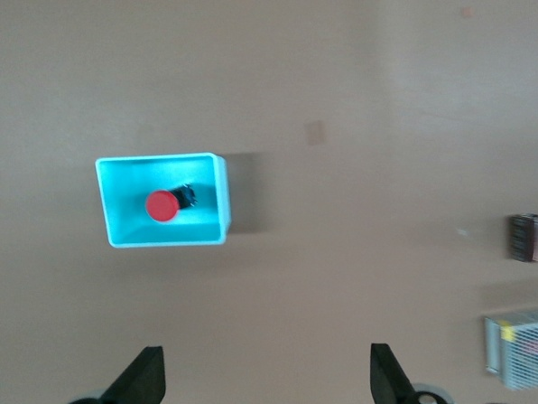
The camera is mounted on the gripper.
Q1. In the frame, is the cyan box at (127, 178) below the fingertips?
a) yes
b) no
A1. b) no

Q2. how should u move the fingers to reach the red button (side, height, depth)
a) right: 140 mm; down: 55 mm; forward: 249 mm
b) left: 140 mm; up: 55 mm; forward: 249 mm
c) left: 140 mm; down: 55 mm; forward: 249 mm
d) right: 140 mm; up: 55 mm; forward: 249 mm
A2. b) left: 140 mm; up: 55 mm; forward: 249 mm

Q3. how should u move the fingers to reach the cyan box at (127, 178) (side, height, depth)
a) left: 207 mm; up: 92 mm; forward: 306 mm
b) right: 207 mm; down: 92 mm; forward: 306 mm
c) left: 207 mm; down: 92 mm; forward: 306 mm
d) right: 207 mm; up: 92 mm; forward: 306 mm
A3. a) left: 207 mm; up: 92 mm; forward: 306 mm

